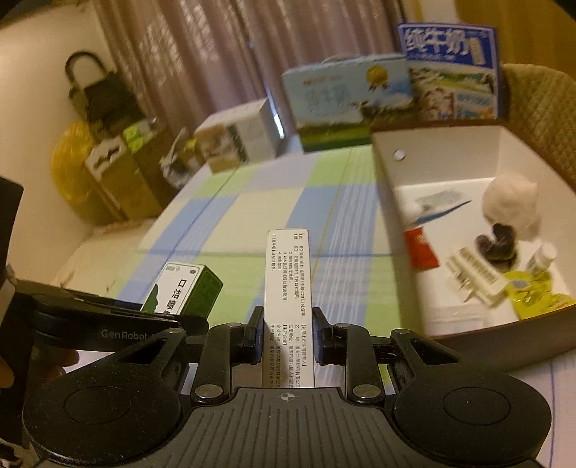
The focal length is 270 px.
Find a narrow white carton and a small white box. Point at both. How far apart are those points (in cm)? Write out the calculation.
Narrow white carton: pixel (288, 343), depth ≈ 11.8 cm
Small white box: pixel (243, 134), depth ≈ 59.6 cm
Difference in the image plane ≈ 33.6 cm
Depth difference = 59.6 − 11.8 = 47.8 cm
Total distance = √(difference in the image plane² + depth difference²) = √(33.6² + 47.8²) = 58.4 cm
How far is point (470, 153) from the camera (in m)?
0.355
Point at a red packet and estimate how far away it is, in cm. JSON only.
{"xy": [423, 259], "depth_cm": 30.1}
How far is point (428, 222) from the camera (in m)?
0.352
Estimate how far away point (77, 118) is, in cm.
118.4
